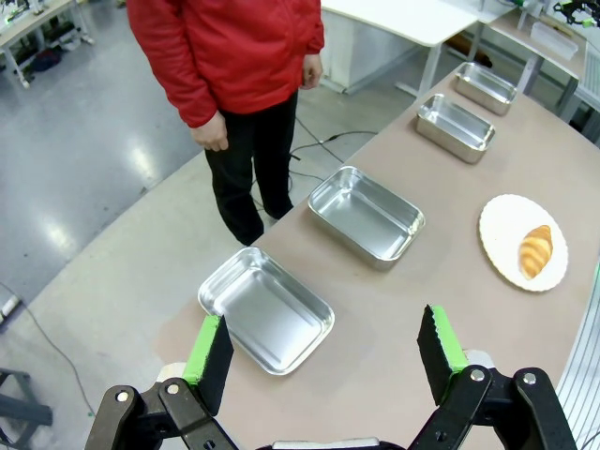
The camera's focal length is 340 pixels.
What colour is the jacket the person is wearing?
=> The jacket is red.
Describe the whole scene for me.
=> A long brown table runs through an indoor workspace, with shiny metal trays along one side and a croissant-like piece of bread on a plate along the other. A person in a jacket and black trousers stands next to the table, with their head out of view. Black gripper parts with green tips reach in from the bottom, and other tables and cables can be seen in the background.
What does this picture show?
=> It shows a robot gripper over a table with metal trays and a plate holding a piece of bread, while a person stands beside the table.
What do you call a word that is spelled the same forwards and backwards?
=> It is called a palindrome.
Does the gap between the lens and the container at (266, 308) exceed 31 inches?
=> no
